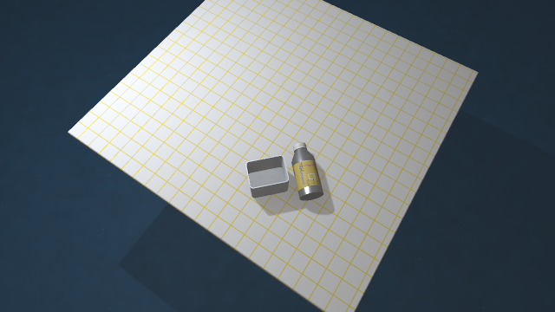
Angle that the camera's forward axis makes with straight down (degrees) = 25 deg
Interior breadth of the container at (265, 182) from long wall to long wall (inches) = 2 inches
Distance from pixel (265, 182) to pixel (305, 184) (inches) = 4 inches
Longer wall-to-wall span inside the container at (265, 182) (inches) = 3 inches
